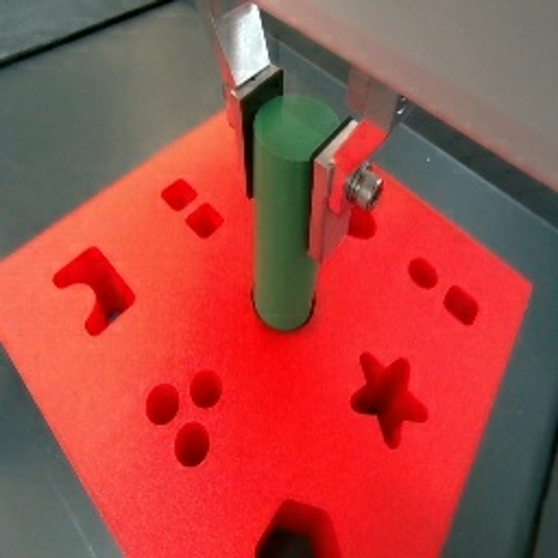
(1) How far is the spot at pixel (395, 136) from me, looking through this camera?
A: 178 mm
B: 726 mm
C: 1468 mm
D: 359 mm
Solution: D
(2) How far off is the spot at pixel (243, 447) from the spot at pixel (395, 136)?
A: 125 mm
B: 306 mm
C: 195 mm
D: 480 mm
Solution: B
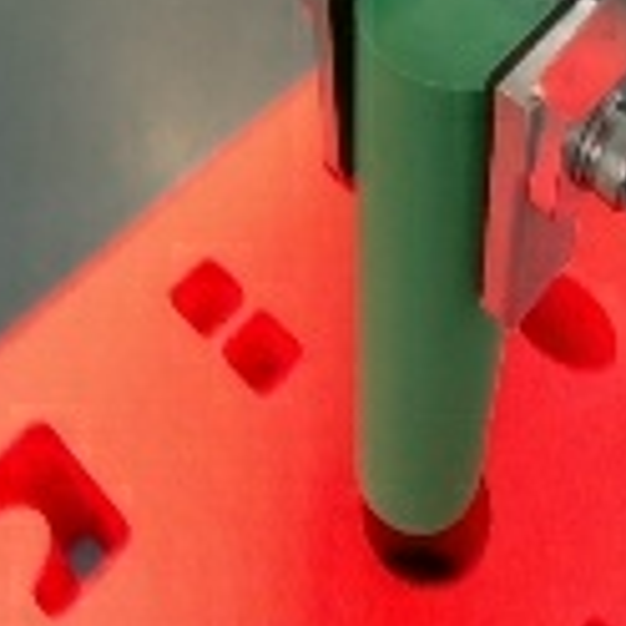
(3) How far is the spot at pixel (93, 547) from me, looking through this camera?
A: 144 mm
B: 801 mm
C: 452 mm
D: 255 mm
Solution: D
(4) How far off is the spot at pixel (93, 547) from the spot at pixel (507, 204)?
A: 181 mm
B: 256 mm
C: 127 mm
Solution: A
